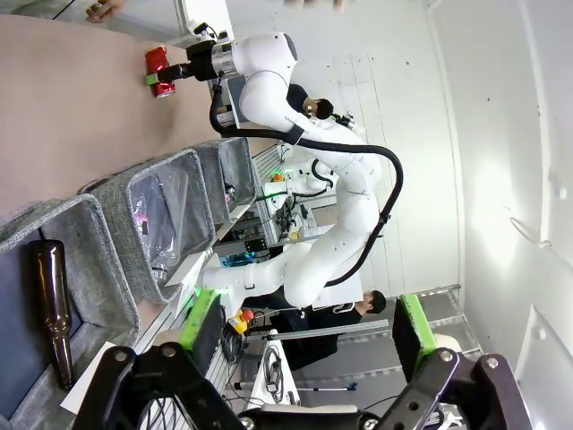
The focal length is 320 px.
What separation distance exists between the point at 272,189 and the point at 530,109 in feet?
6.43

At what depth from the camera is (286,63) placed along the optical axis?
2.127 ft

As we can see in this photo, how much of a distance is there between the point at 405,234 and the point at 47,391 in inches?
156.13

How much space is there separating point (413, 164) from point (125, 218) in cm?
360.6

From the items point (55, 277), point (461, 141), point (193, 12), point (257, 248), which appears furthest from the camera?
point (461, 141)

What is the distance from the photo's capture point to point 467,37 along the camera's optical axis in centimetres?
227.2

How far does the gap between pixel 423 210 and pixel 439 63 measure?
1.77 metres

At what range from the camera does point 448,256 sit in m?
3.81

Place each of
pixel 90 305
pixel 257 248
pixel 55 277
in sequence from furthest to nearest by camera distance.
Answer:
1. pixel 257 248
2. pixel 90 305
3. pixel 55 277

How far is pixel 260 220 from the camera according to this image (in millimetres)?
2326

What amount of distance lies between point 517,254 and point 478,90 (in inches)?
57.98

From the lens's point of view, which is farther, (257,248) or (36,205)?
(257,248)

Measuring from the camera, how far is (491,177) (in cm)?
252.9

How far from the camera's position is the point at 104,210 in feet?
1.46

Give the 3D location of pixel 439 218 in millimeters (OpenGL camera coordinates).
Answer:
(1868, 21, -3678)

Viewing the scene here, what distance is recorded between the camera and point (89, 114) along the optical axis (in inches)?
19.25

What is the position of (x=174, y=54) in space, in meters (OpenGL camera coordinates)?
(-0.331, 0.488, -0.833)

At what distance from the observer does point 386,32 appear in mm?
3132

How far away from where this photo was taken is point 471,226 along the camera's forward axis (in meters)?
3.23

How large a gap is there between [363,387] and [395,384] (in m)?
0.33

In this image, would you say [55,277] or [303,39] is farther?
[303,39]

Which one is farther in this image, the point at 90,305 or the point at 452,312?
the point at 452,312

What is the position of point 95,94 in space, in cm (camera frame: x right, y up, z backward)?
(-35.8, 23.5, -50.4)
